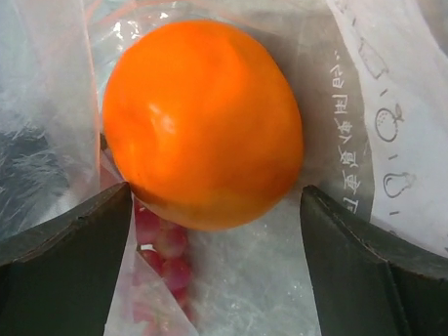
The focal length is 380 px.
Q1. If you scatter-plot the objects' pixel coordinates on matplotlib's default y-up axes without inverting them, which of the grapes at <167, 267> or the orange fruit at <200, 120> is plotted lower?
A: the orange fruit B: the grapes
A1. A

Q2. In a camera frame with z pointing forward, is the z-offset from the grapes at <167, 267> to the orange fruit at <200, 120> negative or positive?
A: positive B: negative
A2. B

